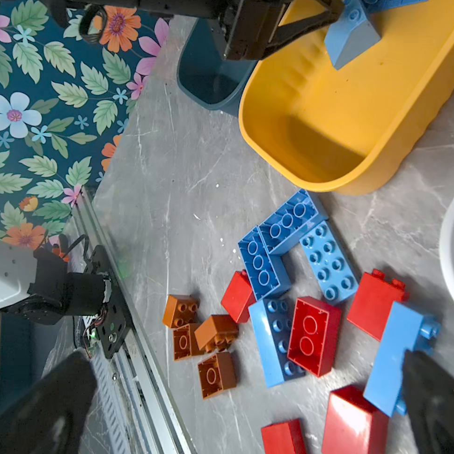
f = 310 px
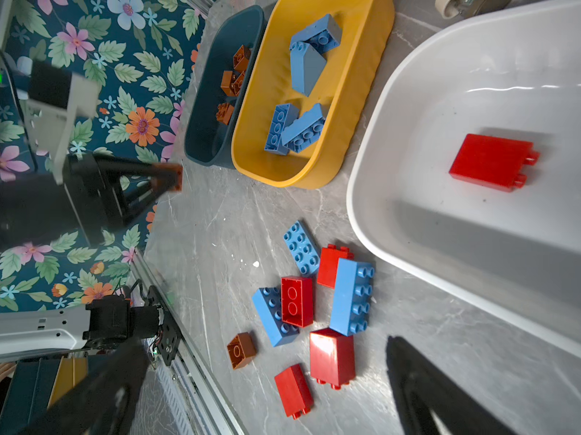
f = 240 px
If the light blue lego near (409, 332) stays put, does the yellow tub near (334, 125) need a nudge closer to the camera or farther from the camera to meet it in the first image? closer
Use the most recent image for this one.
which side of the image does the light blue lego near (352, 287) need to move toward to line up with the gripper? left
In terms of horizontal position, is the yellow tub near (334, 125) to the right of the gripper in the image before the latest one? Yes.
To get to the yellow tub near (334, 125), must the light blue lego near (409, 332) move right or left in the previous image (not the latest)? left
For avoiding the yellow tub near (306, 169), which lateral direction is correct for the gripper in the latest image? left
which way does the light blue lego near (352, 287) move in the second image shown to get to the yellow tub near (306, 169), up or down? up
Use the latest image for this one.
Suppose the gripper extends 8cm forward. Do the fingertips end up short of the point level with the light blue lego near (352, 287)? Yes.
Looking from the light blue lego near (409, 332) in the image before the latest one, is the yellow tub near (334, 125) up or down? up
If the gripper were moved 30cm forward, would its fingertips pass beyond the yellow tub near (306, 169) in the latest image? Yes.
